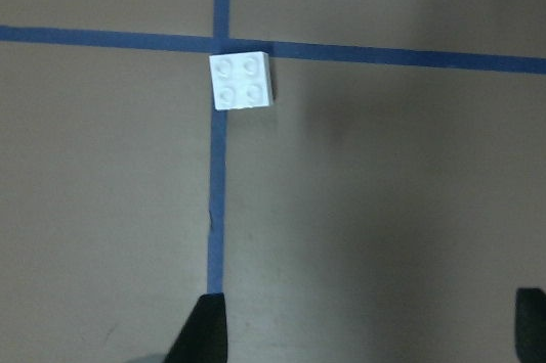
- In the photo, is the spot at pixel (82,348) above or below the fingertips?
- Below.
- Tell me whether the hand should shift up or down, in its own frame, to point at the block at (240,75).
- Up.
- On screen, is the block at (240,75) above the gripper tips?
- Yes.
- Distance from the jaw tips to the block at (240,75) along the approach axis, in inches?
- 5.0 in.
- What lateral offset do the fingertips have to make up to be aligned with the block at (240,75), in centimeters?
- Left: 6.6 cm.
